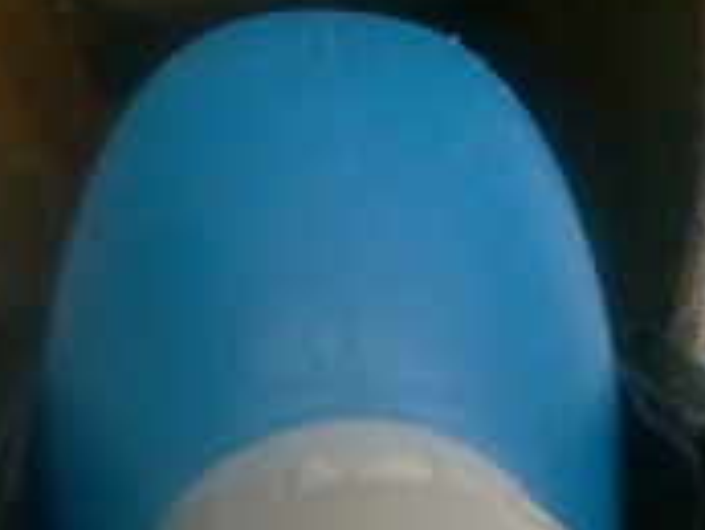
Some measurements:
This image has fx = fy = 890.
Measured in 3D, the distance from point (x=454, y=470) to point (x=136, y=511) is 1.1 inches.
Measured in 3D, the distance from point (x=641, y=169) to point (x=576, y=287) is 1.9 inches.
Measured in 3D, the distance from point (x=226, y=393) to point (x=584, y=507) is 1.4 inches.
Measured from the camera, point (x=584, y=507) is 3.3 inches away.
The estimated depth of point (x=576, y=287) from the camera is 3.5 inches.
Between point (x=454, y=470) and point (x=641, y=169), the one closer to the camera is point (x=454, y=470).
